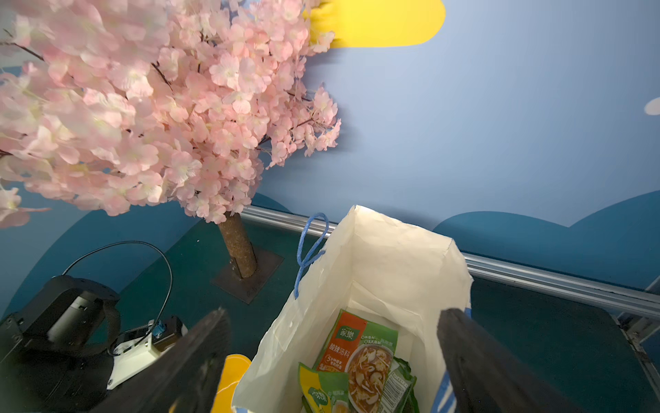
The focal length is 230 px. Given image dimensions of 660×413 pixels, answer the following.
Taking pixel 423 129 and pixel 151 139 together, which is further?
pixel 423 129

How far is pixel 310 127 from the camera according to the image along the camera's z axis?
488mm

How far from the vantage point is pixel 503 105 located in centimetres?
40.1

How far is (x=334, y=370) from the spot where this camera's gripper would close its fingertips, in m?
0.40

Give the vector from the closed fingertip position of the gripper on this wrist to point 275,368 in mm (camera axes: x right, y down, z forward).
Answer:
(-61, 129, 166)

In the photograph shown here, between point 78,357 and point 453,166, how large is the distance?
2.108 feet

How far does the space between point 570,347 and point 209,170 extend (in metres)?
0.74

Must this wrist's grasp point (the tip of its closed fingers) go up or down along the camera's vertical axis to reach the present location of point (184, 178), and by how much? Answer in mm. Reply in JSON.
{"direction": "up", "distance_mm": 75}

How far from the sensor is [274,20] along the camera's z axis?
350 mm

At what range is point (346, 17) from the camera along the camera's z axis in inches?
16.38

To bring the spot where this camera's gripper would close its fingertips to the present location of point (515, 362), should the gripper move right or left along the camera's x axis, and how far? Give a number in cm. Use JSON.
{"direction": "right", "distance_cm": 4.8}

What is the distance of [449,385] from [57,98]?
44.3 cm

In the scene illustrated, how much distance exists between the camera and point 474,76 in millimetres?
394

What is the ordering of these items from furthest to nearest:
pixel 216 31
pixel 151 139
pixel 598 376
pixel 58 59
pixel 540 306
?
pixel 540 306 → pixel 598 376 → pixel 216 31 → pixel 151 139 → pixel 58 59

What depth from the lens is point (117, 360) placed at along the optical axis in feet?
1.00

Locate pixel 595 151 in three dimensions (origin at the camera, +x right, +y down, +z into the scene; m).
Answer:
(0.449, -0.071, 0.388)

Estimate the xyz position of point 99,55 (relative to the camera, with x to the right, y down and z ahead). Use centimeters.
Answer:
(-22.6, -13.0, 22.6)

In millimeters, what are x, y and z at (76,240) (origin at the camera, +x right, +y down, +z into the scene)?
(-627, 98, 572)

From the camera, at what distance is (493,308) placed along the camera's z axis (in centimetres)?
52.6

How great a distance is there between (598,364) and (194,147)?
0.80 meters

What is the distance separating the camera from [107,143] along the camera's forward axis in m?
0.24

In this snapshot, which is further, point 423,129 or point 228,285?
point 228,285

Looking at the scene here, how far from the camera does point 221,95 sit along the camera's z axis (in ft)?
1.13

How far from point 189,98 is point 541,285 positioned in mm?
749

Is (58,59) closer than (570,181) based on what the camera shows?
Yes

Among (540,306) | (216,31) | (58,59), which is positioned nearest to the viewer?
(58,59)

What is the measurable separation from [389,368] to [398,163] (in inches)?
14.92
